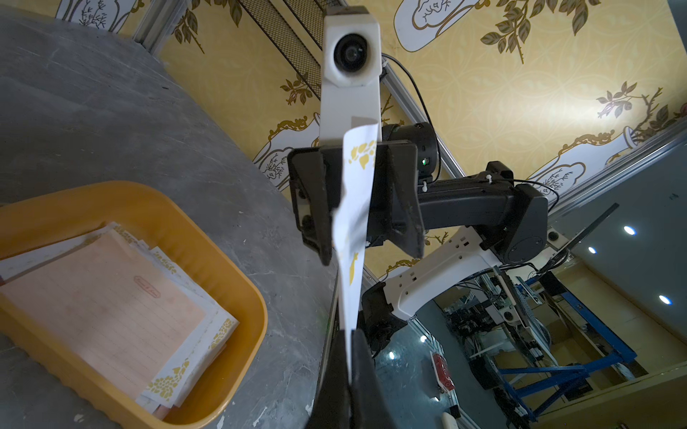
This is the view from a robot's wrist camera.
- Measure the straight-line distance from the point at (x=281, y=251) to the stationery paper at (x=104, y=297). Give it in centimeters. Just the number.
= 29.7
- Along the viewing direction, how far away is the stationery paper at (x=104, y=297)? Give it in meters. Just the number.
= 0.240
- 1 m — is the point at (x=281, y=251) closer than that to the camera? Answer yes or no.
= yes
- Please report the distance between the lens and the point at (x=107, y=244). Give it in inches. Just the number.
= 10.4
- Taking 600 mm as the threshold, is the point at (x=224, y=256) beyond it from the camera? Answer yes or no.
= no
